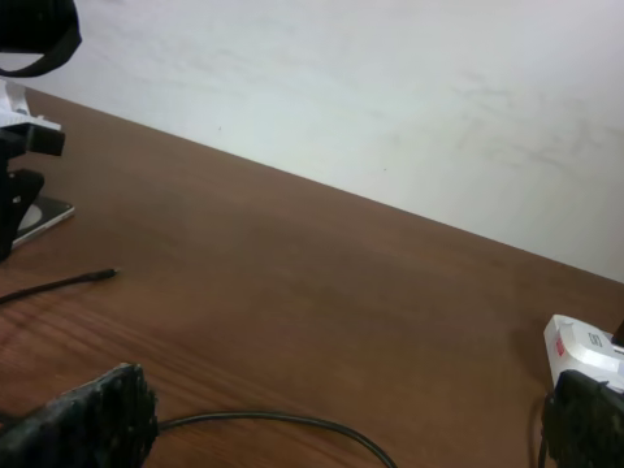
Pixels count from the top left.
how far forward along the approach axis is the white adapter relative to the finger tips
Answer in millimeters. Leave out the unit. 197
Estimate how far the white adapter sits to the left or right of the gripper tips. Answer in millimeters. right by 181
